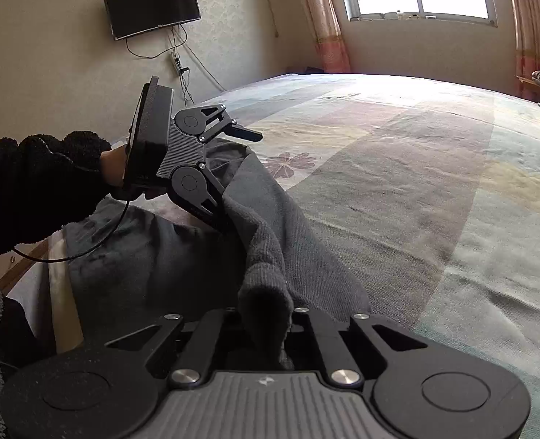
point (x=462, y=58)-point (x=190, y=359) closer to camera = point (x=190, y=359)
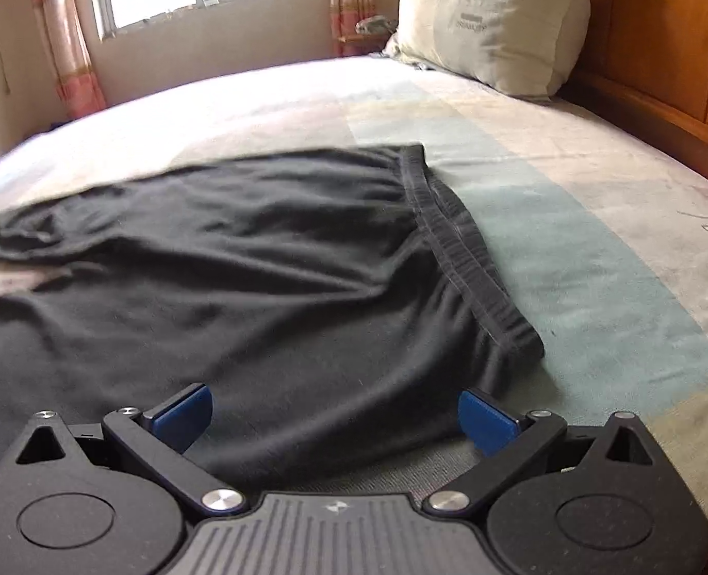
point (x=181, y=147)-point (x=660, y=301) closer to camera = point (x=660, y=301)
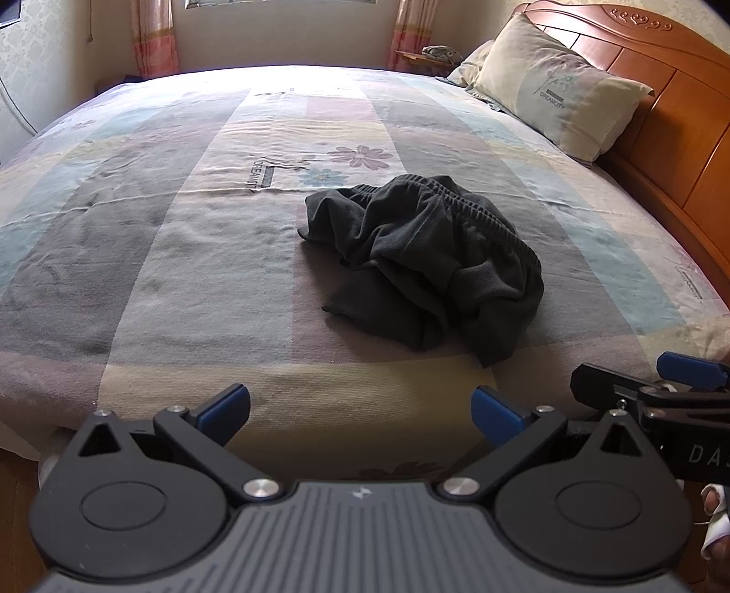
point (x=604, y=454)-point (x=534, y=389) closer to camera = point (x=604, y=454)
